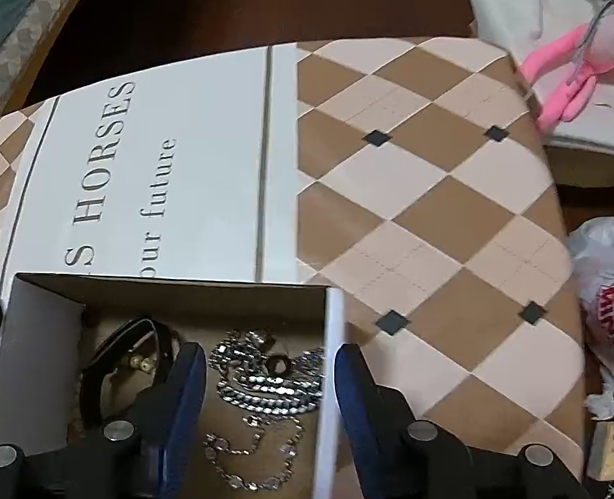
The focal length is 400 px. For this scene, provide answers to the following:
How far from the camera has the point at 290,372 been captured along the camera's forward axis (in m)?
0.21

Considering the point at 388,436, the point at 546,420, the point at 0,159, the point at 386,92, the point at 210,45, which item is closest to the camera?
the point at 388,436

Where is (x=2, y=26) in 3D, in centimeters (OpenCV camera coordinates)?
(-45.9, -35.2, 41.0)

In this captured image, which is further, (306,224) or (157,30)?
(157,30)

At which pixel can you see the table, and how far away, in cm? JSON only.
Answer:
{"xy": [435, 175], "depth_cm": 24.0}

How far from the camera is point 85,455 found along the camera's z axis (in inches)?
2.44

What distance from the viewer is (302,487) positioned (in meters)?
0.18

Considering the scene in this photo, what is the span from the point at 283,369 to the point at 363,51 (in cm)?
24.1

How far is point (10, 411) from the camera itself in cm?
16.3

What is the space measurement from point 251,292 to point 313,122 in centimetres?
14.9

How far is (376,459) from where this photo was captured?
7.1 cm

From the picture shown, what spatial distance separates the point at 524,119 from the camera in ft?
0.80

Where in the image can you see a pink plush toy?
(609, 52)

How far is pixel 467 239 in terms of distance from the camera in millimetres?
222

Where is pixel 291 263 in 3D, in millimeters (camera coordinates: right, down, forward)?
(-9, 8, 233)

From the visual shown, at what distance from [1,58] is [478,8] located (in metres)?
0.86

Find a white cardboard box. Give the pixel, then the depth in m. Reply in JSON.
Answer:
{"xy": [328, 435], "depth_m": 0.132}

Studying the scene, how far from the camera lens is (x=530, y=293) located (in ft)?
0.67

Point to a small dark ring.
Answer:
(277, 365)

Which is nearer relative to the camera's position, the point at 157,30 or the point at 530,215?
the point at 530,215

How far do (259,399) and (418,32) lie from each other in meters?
0.99
